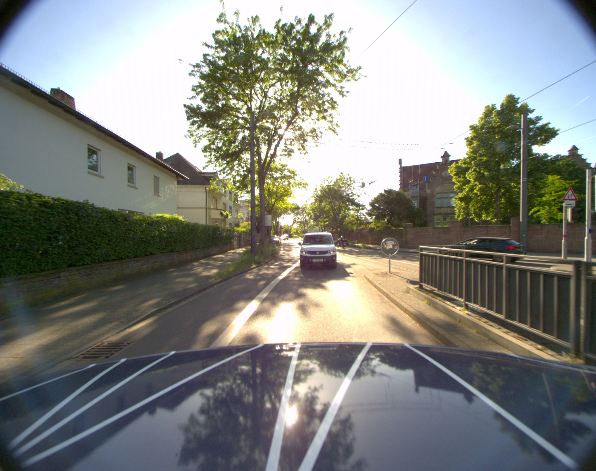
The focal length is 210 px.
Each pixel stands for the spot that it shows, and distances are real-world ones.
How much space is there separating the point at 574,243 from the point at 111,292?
25.6 metres

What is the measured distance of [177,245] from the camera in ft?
32.2

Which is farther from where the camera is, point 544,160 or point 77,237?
point 544,160

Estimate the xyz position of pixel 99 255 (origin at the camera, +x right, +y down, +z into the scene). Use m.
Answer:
(-5.56, 0.49, 5.82)

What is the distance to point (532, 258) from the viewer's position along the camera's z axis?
10.7 metres

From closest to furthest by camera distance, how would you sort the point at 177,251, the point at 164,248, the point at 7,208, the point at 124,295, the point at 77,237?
the point at 7,208
the point at 77,237
the point at 124,295
the point at 164,248
the point at 177,251

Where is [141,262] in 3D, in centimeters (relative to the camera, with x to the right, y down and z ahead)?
(-560, 90, 746)

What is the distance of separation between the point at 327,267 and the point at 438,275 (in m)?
7.16

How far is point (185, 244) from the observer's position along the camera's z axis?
10573mm

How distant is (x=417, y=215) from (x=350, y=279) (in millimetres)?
30952

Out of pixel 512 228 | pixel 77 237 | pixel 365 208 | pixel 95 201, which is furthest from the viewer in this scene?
pixel 365 208

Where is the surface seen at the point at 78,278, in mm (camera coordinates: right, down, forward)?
(-5493, 1015, 5206)

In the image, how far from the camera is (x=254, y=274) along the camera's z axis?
9621 millimetres

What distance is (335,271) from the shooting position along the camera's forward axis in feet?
32.7

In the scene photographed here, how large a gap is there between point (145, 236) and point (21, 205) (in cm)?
336

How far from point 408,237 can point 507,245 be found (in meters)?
11.5

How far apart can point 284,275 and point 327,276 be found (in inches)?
74.0

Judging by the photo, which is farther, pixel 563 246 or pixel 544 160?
pixel 544 160

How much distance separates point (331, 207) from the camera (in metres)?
40.4

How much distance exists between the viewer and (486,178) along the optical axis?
834 inches

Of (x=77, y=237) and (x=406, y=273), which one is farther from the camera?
(x=406, y=273)

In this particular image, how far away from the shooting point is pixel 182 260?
10.4 m

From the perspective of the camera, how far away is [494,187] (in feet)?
79.2
